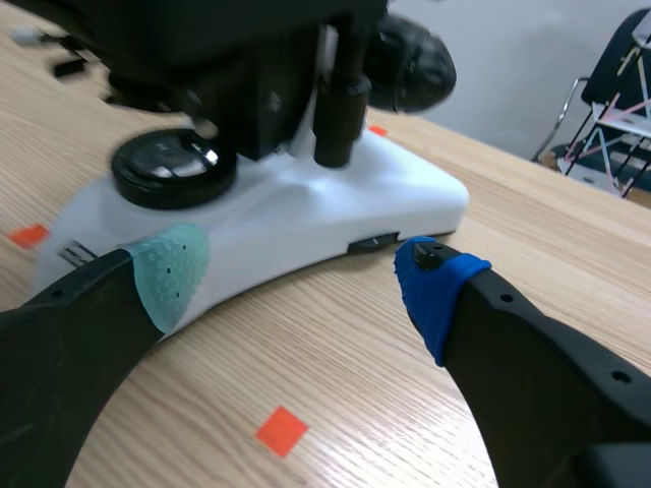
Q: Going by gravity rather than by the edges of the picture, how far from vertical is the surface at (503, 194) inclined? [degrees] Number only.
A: 90
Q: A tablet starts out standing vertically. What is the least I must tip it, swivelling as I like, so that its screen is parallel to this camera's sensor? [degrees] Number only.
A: 43
